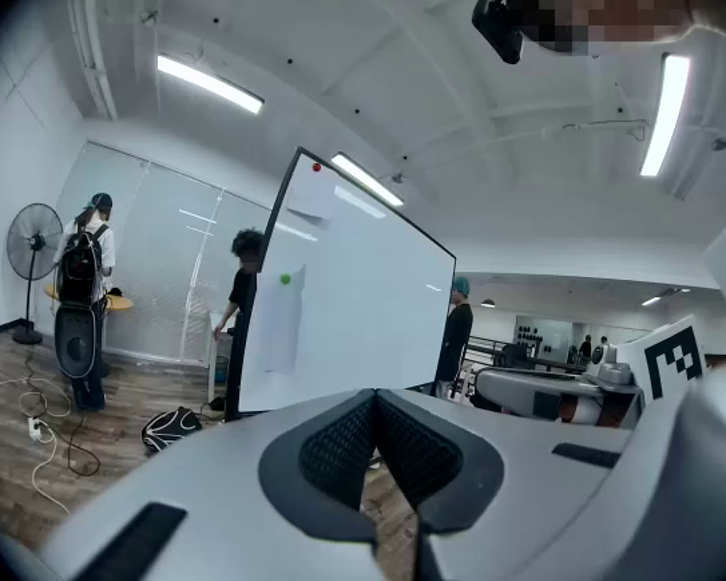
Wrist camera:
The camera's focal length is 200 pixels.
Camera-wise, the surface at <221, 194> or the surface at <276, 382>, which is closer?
surface at <276, 382>

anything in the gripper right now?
No, the gripper doesn't appear to be holding anything.

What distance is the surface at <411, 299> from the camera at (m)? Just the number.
0.99

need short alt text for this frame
Wrist-camera view of people around a whiteboard in a workshop

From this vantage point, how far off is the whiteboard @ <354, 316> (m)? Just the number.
0.78

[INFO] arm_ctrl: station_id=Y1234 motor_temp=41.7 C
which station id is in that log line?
Y1234

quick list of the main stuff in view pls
whiteboard, people, standing fan, backpack, black bag, cables, ceiling lights

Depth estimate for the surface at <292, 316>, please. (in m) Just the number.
0.62

